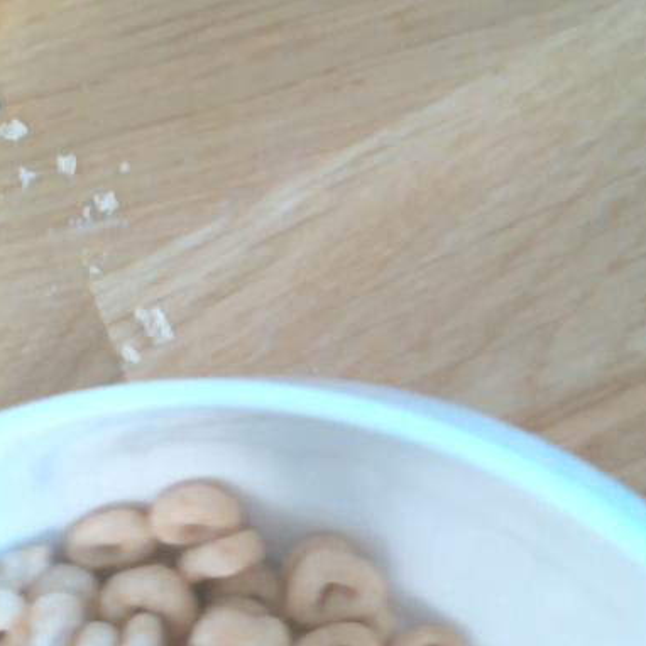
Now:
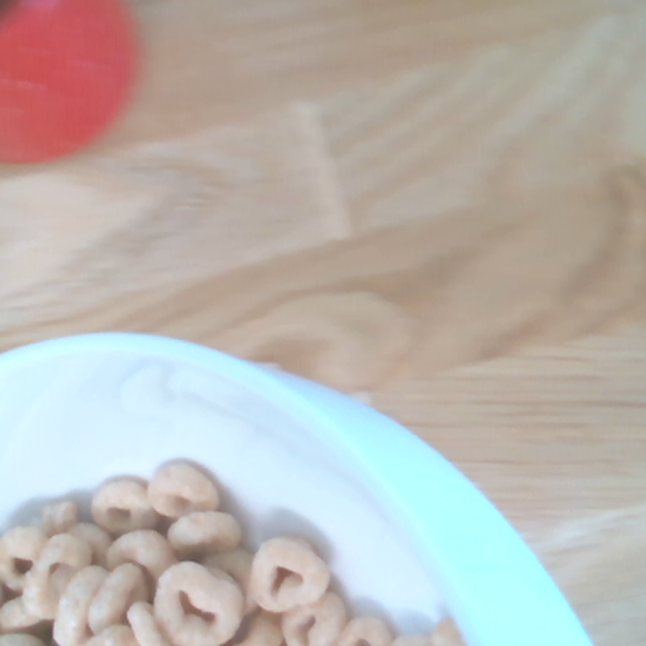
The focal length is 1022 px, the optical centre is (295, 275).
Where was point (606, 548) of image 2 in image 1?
[380, 196]
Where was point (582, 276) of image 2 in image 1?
out of view
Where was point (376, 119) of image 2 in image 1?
out of view
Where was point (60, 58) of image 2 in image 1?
out of view
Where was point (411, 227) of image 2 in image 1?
out of view
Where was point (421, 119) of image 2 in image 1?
out of view
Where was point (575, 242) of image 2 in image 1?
out of view
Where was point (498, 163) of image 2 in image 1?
out of view
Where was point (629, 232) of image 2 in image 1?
out of view
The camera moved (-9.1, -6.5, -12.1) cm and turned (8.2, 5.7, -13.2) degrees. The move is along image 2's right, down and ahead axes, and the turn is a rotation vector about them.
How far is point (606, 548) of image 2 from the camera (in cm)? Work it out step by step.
Same point in image 1: (380, 196)
Lens distortion: small
With the camera's turn undone = (380, 196) rotated by (-8.2, -5.7, 13.2) degrees = (278, 351)
Parallax in x = 278 - 606 = -328 px
Pixels from centre = 278 - 295 = -17 px
Depth = (focal length × move right - pixels from centre × move ahead) / parallax = (1022 × (-9.1) - (-17) × (-12.1)) / (-328) = (-9300.2 - 205.7) / (-328) = -9505.9 / (-328) = 29.0 cm
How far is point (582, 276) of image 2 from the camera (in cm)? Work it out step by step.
Same point in image 1: out of view, so can't triangulate
Depth ≈ 31.5 cm
